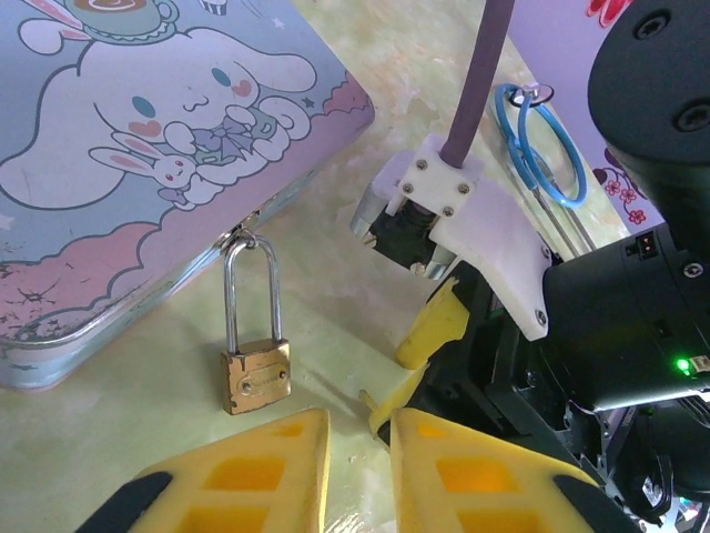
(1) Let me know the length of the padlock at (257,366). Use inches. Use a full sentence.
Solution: Lengthwise, the padlock at (257,366) comes in at around 3 inches.
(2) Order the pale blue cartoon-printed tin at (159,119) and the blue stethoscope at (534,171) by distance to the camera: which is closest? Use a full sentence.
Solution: Depth-wise, of the pale blue cartoon-printed tin at (159,119) and the blue stethoscope at (534,171), the nearer is the pale blue cartoon-printed tin.
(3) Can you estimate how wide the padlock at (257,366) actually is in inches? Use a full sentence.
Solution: Side to side, the width of the padlock at (257,366) is about 1 inch.
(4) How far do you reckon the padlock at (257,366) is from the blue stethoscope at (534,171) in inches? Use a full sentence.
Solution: Between the padlock at (257,366) and the blue stethoscope at (534,171), the distance is 14 inches.
